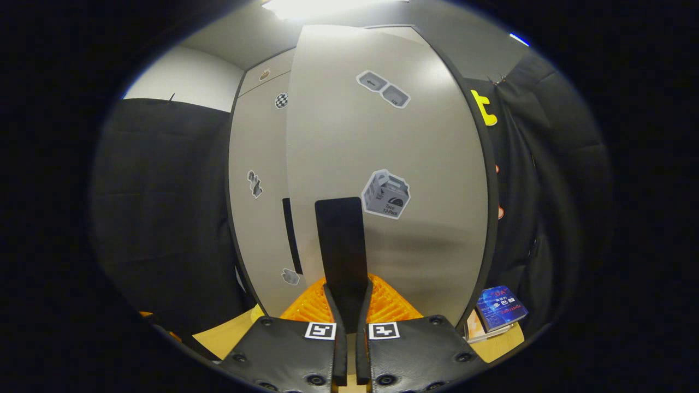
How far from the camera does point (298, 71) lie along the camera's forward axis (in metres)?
0.154

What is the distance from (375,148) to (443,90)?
0.365 ft

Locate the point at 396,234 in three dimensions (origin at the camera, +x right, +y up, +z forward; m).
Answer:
(0.041, -0.035, 0.151)

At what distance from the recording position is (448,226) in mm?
142

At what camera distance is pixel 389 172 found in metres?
0.147

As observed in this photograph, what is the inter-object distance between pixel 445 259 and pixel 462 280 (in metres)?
0.041

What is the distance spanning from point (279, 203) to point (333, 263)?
0.114 m

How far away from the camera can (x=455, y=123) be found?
0.133 metres

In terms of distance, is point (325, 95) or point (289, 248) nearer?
point (325, 95)

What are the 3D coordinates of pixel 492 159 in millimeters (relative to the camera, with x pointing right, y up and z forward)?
(143, 47, 130)

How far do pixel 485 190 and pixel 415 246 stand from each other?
0.302ft

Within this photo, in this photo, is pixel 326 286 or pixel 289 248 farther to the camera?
pixel 289 248

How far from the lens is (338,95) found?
0.148m

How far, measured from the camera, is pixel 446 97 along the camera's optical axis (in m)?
0.132

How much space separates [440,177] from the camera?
141 mm

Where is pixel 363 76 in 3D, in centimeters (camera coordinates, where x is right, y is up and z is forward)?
(1.4, 15.1, 14.3)

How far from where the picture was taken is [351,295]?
0.128 meters

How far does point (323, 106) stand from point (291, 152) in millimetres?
63

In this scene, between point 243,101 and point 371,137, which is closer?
point 371,137

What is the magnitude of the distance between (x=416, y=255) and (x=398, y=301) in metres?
0.062

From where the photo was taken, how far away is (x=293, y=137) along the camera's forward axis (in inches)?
6.27
